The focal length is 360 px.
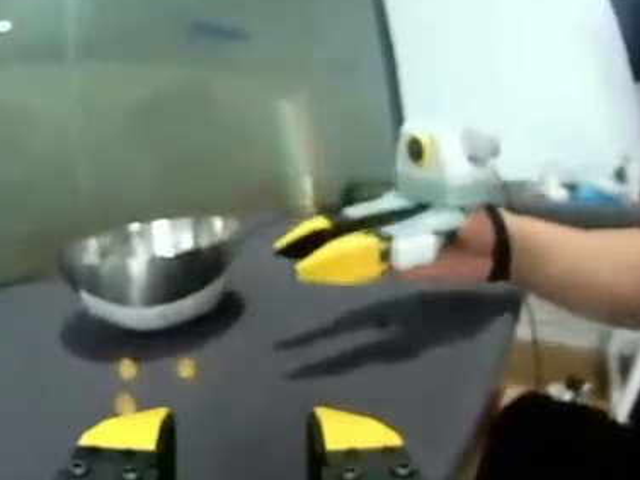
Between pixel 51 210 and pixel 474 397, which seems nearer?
pixel 474 397

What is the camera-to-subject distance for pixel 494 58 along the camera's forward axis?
4.052 ft

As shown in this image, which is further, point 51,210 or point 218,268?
point 51,210

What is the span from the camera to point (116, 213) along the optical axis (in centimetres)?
66.6

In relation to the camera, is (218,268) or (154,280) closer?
(154,280)

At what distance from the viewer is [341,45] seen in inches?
47.62

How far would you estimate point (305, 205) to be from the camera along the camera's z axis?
3.674 feet

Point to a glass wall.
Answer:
(62, 80)

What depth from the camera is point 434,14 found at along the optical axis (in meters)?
1.314

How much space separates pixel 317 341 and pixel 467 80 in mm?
1434

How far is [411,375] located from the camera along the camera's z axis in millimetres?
243

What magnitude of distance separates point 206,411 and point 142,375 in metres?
0.075

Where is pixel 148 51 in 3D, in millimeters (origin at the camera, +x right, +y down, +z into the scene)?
(-365, -431, 667)

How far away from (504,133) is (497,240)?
1267mm

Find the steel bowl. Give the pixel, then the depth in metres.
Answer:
(148, 268), 0.258 metres

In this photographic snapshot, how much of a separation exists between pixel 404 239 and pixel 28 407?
30.3 cm

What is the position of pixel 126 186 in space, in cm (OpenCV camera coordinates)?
(-40.3, -11.6, 67.7)

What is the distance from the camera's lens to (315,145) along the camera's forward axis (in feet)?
3.722

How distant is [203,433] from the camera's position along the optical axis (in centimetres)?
18.8
